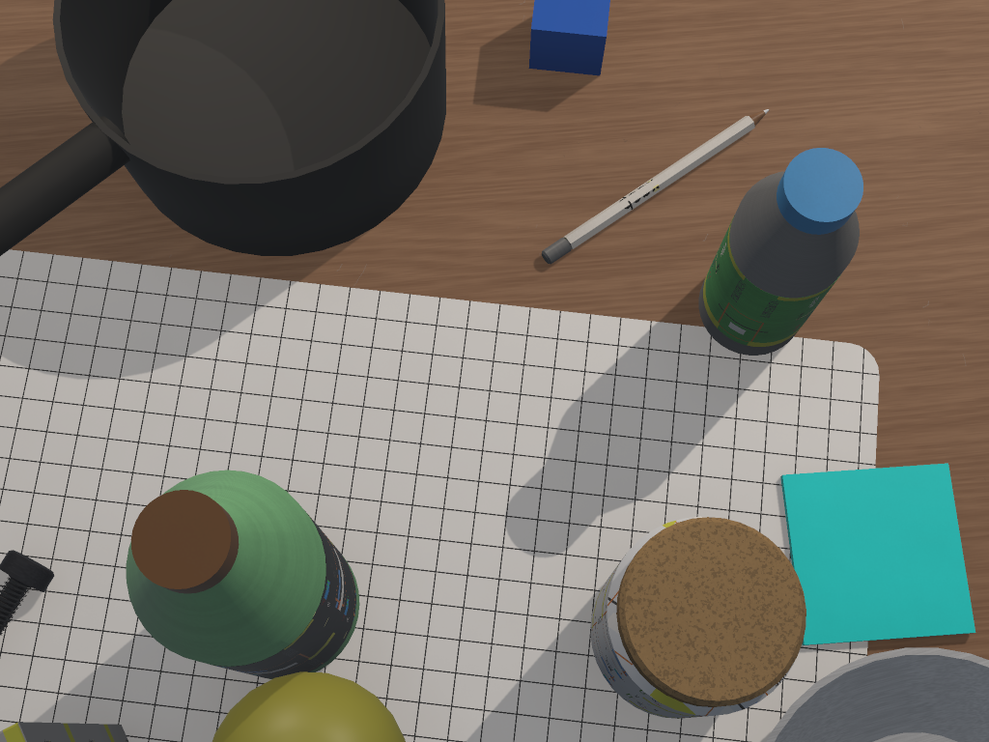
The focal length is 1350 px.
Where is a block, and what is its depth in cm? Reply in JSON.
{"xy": [569, 36], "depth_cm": 64.5}
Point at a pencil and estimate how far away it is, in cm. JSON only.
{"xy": [651, 187], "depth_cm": 65.6}
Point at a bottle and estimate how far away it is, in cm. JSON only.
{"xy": [782, 252], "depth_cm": 52.9}
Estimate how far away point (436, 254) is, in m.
0.66
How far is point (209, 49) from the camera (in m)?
0.68
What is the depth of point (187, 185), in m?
0.57
